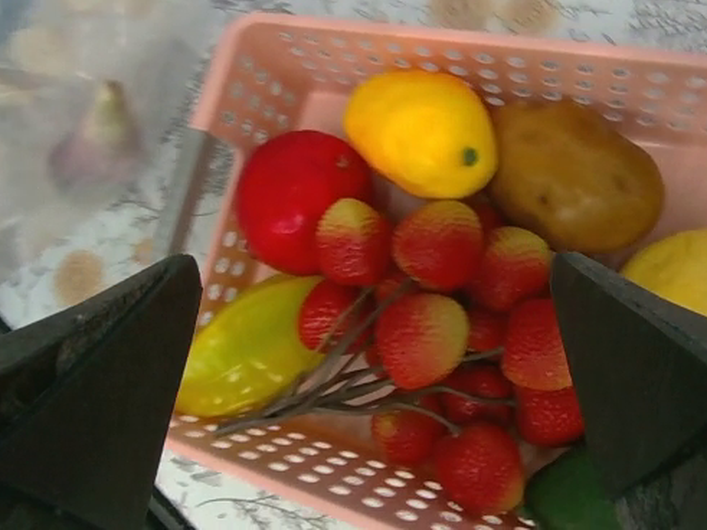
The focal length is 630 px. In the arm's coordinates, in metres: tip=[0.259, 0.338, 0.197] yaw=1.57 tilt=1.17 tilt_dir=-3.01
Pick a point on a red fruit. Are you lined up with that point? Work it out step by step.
Red fruit: at (437, 235)
Going straight down, the gripper lands at: (463, 306)
Offset right in the picture ≈ -0.007 m
Offset up in the picture ≈ 0.027 m
Picture right, in the arm's axes = (cos(yaw), sin(yaw)) = (cos(1.57), sin(1.57)) = (0.001, 1.000)
Picture up, in the arm's axes = (-sin(yaw), cos(yaw)) = (-1.000, 0.001)
Move = offset right * picture right + offset up * picture up = -0.007 * (0.001, 1.000) + 0.027 * (-1.000, 0.001) = (-0.027, -0.007) m
Target = tip + move = (0.259, 0.338) + (-0.027, -0.007) = (0.232, 0.331) m
Distance to move = sqrt((-0.027)^2 + (-0.007)^2) = 0.028 m
Lined up (within 0.02 m)? 0.028 >= 0.02, so no
